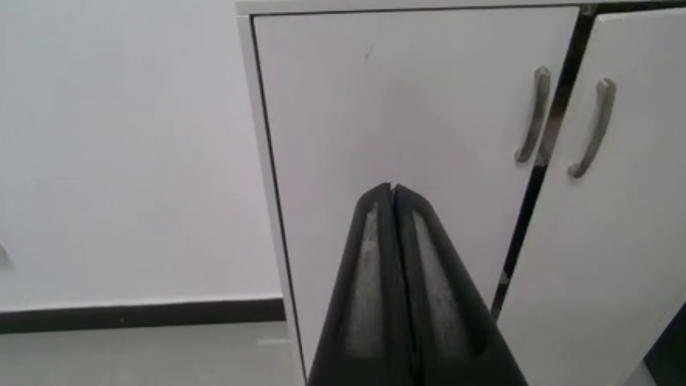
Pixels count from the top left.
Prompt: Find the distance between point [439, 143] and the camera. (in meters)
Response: Somewhere near 0.431 meters.

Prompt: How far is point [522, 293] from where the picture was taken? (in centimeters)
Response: Roughly 58.4 centimeters.

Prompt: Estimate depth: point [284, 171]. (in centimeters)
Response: Depth: 43.3 centimeters.

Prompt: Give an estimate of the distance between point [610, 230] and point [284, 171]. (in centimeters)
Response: Approximately 34.2 centimeters.

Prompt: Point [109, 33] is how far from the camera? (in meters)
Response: I'd say 0.630 meters.

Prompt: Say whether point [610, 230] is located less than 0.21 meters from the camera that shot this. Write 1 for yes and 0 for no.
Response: 0

